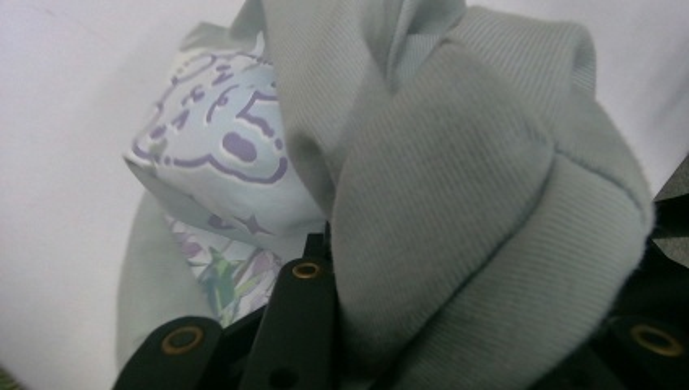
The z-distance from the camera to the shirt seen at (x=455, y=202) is 5.7 cm.
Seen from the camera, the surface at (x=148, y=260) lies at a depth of 22.3 cm.
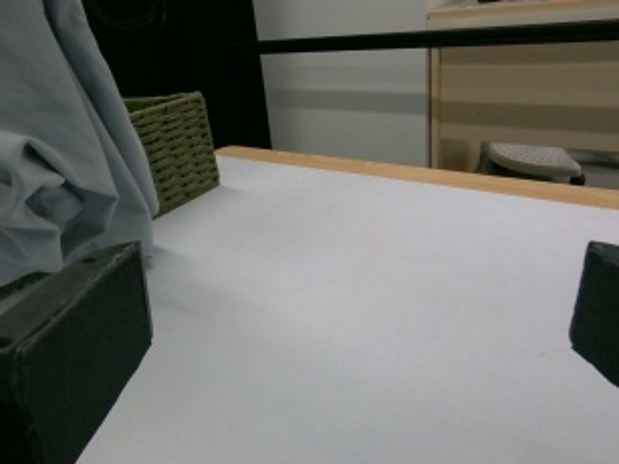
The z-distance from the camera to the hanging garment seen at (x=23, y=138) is 27.9 cm.
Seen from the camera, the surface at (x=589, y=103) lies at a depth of 126.1 cm.
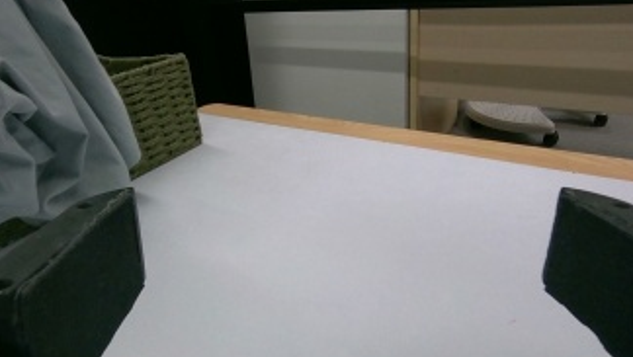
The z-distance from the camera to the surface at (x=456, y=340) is 25.3 cm.
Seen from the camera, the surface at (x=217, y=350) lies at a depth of 25.9 cm.
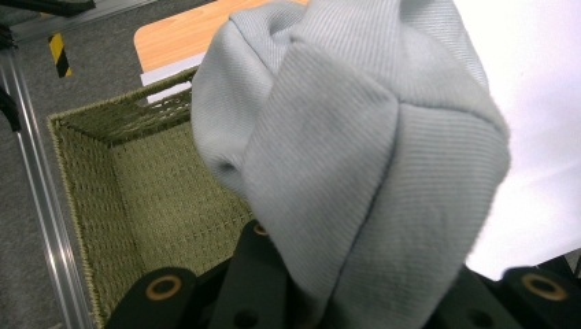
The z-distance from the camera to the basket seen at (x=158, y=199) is 43.5 cm.
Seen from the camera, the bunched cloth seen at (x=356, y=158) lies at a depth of 5.8 cm.
